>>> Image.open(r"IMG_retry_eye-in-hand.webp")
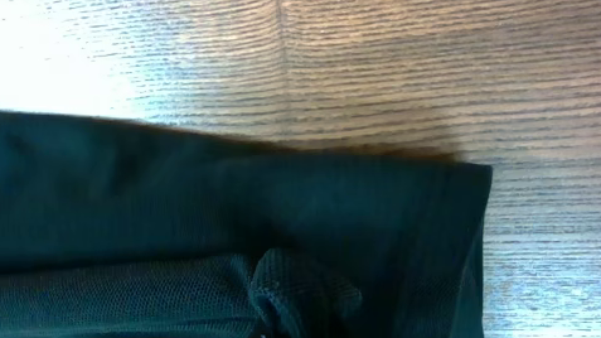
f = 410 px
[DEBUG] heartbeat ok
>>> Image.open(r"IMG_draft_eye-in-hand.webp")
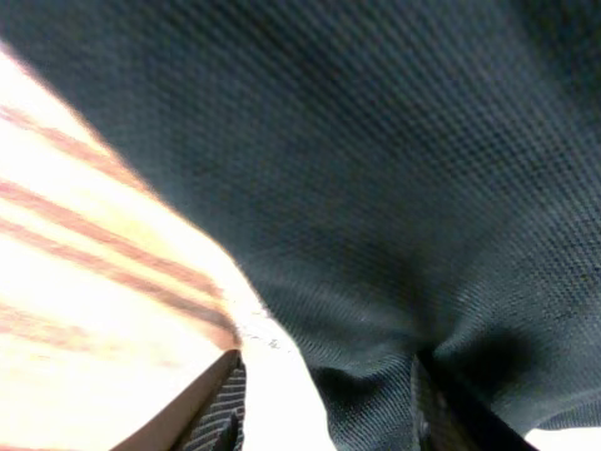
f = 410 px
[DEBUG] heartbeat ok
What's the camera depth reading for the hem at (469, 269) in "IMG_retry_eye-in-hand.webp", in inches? 6.3 inches
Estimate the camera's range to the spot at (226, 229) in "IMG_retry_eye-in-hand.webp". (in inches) 6.8 inches
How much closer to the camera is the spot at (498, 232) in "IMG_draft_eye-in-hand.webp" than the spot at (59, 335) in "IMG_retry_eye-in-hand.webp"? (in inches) 4.8 inches
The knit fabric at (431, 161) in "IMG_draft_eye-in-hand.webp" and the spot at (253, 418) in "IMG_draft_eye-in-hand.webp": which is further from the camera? the spot at (253, 418) in "IMG_draft_eye-in-hand.webp"
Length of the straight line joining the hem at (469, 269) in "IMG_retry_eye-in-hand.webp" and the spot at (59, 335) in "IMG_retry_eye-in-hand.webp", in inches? 7.2 inches
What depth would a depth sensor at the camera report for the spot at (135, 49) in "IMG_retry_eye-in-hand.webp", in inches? 6.7 inches
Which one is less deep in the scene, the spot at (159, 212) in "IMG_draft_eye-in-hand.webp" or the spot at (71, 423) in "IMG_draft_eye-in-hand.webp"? the spot at (159, 212) in "IMG_draft_eye-in-hand.webp"
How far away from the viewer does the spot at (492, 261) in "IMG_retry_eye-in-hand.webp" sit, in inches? 6.6 inches
